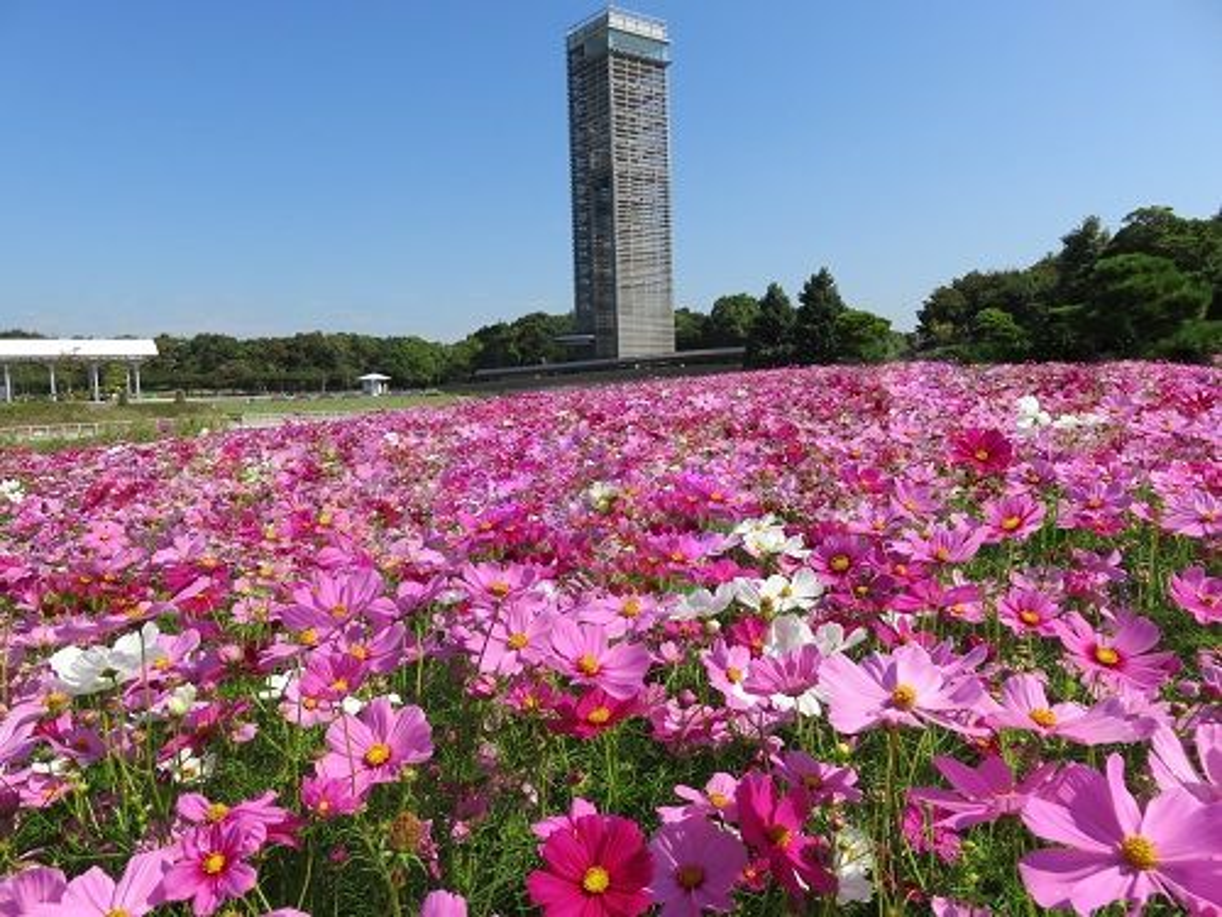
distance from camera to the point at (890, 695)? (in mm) Around 687 millimetres.
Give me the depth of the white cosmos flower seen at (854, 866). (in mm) About 691 millimetres from the camera.
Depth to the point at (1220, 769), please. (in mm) 682 millimetres or so.
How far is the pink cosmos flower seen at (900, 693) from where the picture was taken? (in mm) 686 millimetres or so.
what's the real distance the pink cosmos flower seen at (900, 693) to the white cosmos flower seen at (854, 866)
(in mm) Approximately 100 millimetres.
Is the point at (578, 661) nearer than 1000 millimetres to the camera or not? yes
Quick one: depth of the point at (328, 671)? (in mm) Roughly 700 millimetres from the viewpoint.
